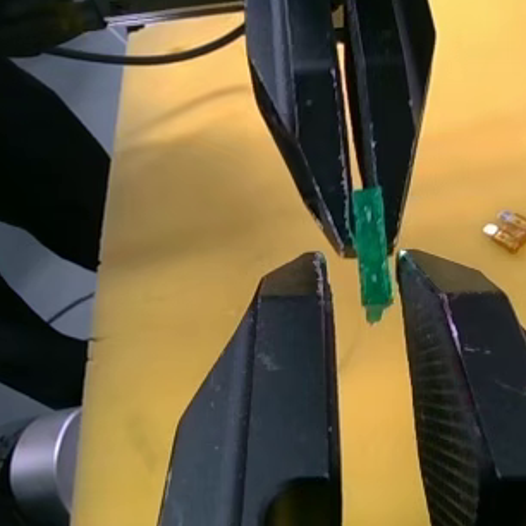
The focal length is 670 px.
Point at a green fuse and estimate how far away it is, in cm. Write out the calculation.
Position in the image: (368, 238)
Opposite edges: (365, 190), (379, 320)
Size in pixels = sqrt((379 - 365)^2 + (320 - 190)^2) = 131 px
Actual size: about 2.0 cm
Distance = focal length * actual size / size in pixels = 670 * 2.0 / 131 = 10.2 cm
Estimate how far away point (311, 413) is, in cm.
6.4
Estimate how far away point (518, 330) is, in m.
0.073
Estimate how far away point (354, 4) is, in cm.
12.6
